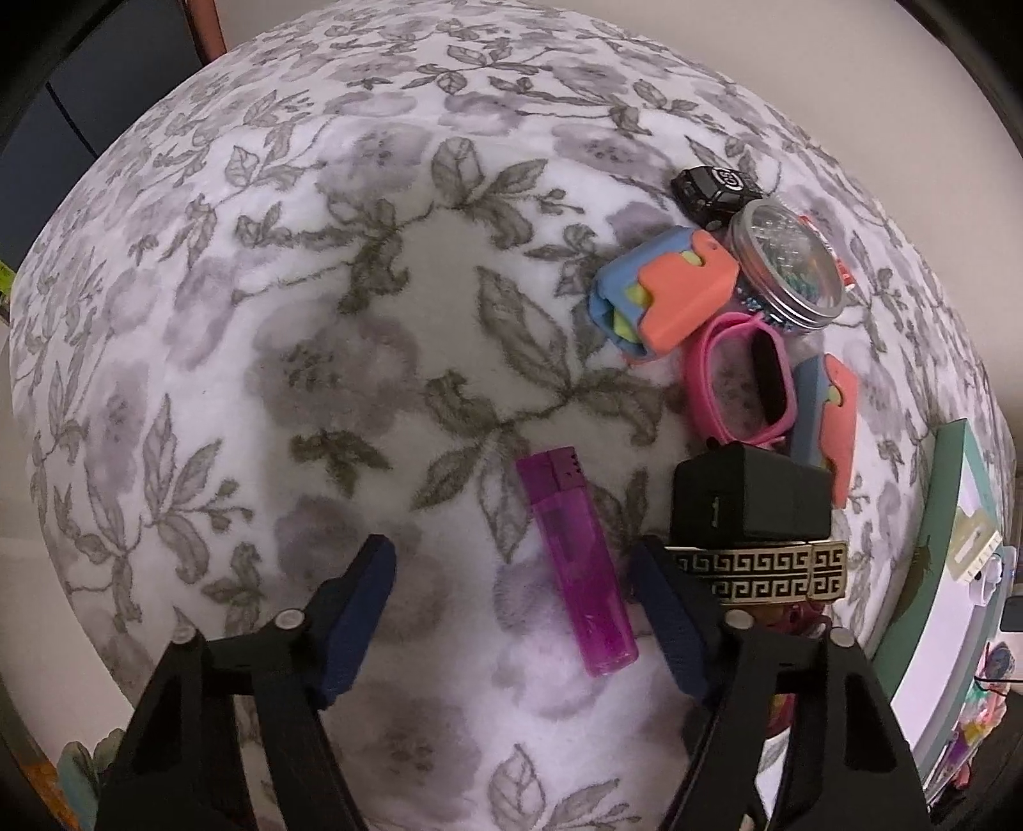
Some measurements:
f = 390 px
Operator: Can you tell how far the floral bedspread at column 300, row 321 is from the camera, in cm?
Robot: Around 13.9 cm.
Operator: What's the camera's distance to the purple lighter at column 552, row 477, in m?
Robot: About 0.124 m from the camera.
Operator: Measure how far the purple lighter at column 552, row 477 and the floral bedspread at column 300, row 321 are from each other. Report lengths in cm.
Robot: I'd say 11.7 cm.
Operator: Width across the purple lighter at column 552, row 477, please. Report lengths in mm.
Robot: I'd put it at 18 mm.
